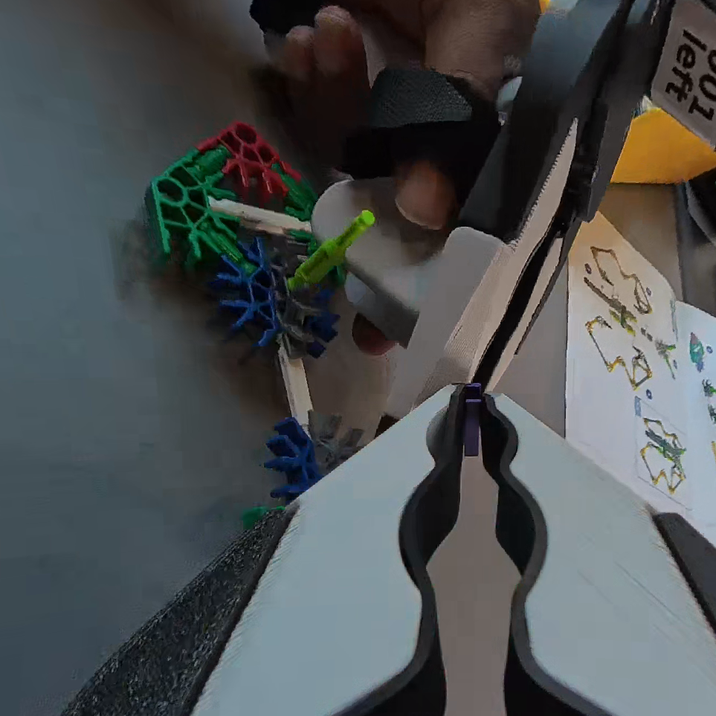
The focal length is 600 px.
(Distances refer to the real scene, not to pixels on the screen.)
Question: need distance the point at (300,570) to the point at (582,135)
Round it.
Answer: Approximately 15 cm.

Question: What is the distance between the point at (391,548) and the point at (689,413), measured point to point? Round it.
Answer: Around 38 cm.

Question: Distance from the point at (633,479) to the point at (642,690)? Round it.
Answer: Around 29 cm, point to point.

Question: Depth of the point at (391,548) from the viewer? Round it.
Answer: 9 cm.

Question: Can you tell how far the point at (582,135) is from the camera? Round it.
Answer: The camera is 17 cm from the point at (582,135).

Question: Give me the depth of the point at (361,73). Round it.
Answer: Looks like 20 cm.

